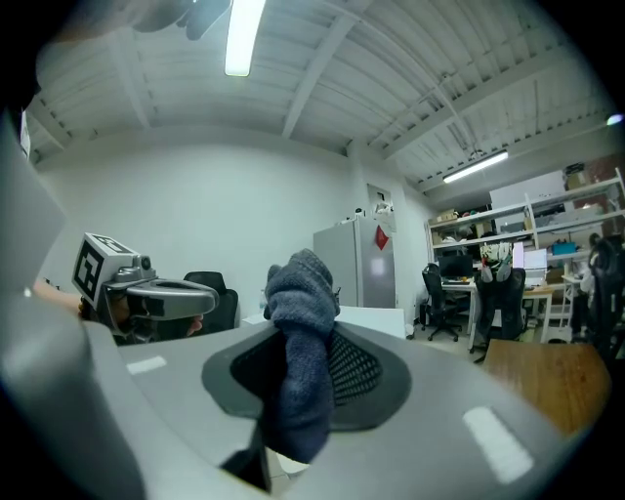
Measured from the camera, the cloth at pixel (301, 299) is 0.09 meters away.
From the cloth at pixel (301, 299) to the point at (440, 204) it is 4.20 meters.
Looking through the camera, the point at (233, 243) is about 1.20 meters away.
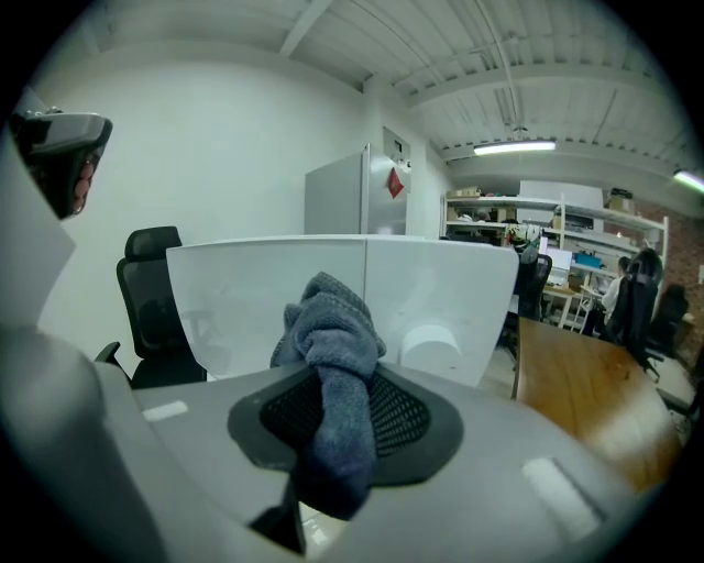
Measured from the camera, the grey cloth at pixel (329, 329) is 0.09 meters away.
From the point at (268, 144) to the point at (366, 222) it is 0.94 meters.
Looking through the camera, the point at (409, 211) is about 1.70 meters away.
